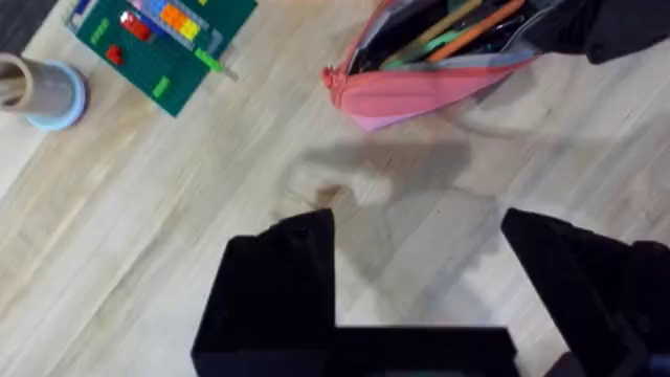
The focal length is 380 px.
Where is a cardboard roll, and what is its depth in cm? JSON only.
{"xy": [37, 89], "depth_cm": 39.3}
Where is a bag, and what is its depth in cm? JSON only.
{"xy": [418, 89], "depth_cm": 33.8}
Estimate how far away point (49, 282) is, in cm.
46.0
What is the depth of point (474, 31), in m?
0.361
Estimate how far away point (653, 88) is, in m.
0.383
